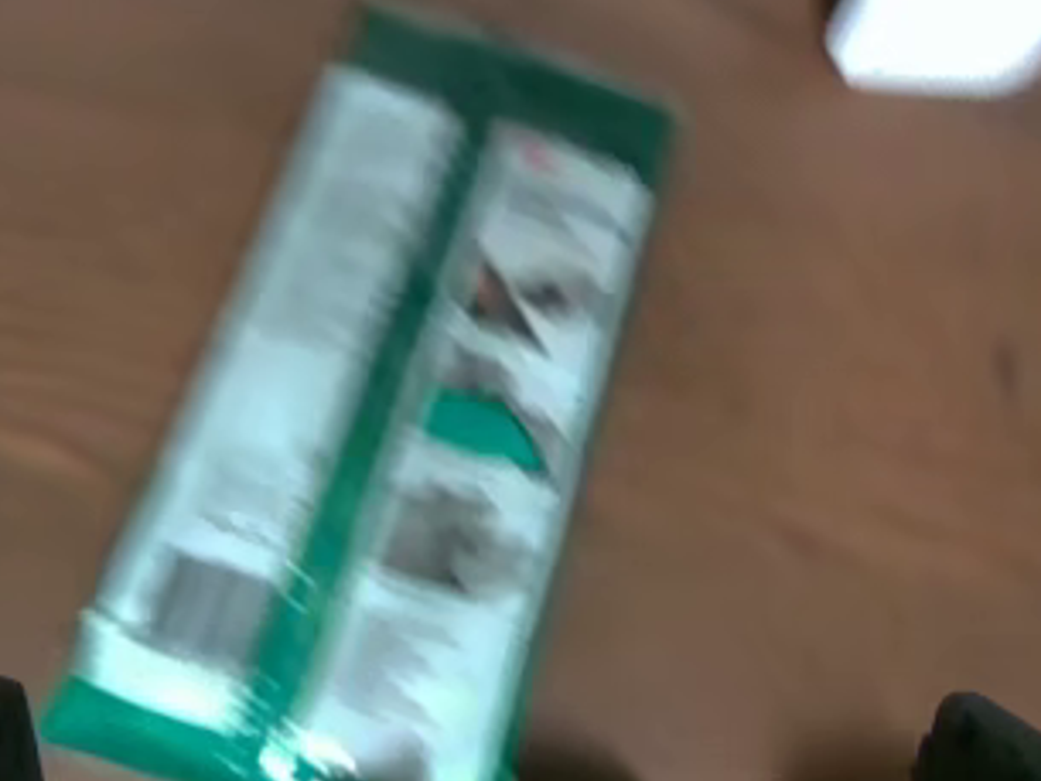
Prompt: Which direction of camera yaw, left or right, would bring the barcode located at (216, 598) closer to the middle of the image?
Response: left

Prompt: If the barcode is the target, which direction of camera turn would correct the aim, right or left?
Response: left

